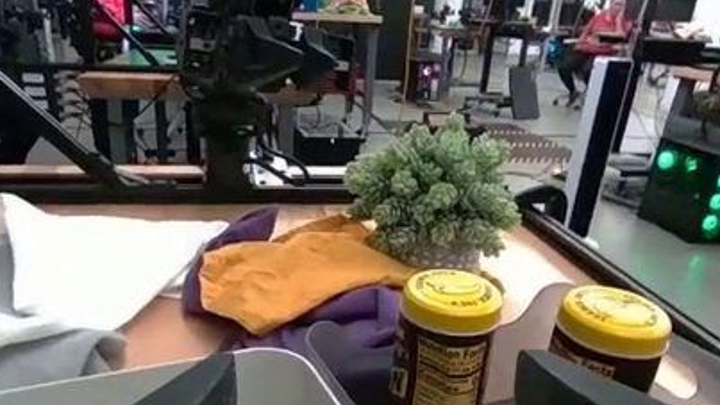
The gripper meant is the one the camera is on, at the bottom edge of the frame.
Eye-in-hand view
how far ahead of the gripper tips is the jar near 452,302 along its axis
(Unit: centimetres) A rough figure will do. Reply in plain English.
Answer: The forward offset of the jar near 452,302 from the gripper's fingertips along the gripper's axis is 16 centimetres.
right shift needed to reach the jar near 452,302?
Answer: Yep
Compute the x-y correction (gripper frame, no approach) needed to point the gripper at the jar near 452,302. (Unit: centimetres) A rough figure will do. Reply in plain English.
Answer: To center the jar near 452,302 on the tool axis, the gripper moves 6 centimetres right and 5 centimetres down.
